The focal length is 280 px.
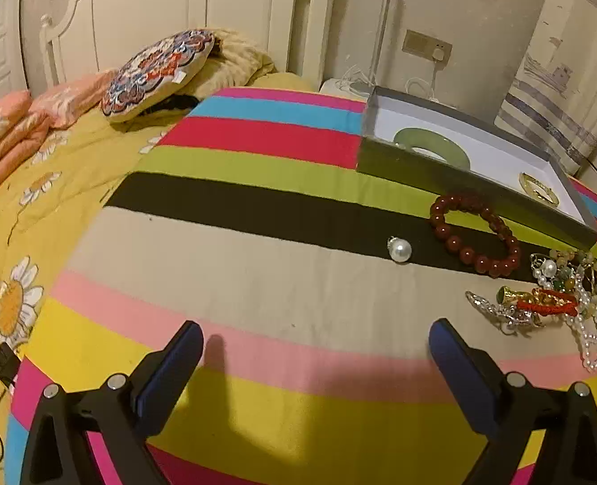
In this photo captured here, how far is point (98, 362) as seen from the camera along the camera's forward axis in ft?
0.349

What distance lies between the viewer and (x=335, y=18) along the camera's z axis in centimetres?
71.0

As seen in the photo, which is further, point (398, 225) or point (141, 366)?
point (398, 225)

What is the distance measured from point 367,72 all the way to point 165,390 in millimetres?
1043

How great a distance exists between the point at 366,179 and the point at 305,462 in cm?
19.8

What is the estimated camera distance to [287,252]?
16.1 centimetres

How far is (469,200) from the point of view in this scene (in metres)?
0.197

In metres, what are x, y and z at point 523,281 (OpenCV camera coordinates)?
(0.167, 0.028, 0.153)

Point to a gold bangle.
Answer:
[538,187]

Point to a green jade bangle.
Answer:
(429, 142)

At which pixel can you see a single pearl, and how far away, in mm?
(400,249), 155 mm

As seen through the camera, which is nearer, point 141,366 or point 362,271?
point 141,366

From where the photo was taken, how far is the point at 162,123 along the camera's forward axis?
2.062ft

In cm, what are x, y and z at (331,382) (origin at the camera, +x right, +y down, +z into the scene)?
(1.4, 6.4, 11.3)

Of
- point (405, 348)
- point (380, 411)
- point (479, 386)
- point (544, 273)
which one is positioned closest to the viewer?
point (479, 386)

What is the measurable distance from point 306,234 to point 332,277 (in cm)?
3.5

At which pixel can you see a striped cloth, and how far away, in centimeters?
[273, 274], 15.1 centimeters

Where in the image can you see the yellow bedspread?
(50, 185)

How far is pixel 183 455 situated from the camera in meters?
0.085

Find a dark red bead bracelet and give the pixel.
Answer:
(474,234)

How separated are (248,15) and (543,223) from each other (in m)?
1.023

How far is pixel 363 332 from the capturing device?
13.0 cm

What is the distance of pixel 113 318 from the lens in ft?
0.407
